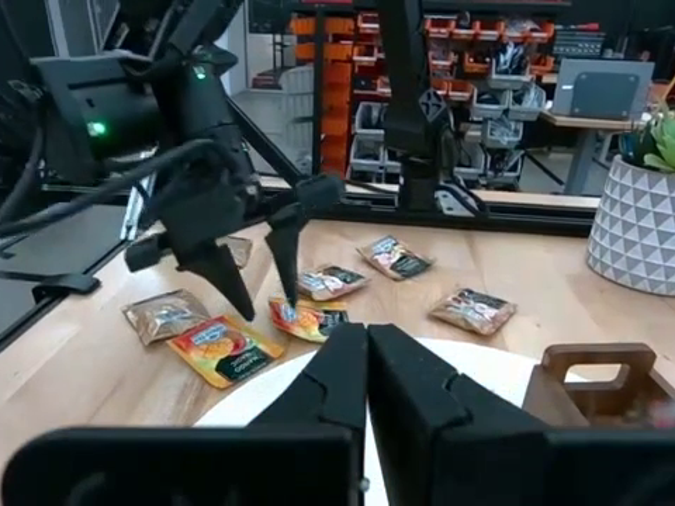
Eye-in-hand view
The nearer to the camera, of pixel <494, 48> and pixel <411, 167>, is pixel <411, 167>.
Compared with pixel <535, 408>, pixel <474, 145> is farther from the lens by 1789 millimetres.
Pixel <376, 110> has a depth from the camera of 2277 millimetres.
